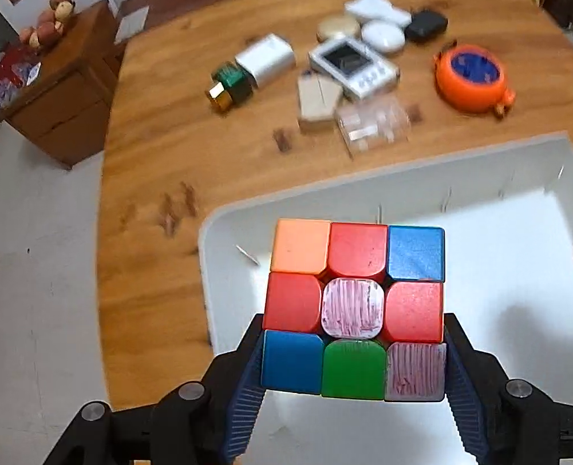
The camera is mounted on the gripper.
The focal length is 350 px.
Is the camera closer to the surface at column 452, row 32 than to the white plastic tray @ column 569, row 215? No.
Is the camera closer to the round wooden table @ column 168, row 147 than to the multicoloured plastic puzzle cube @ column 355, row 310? No.
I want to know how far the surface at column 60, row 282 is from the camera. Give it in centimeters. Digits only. 118.8
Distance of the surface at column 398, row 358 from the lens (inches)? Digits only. 3.6
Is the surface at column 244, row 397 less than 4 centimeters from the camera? No.
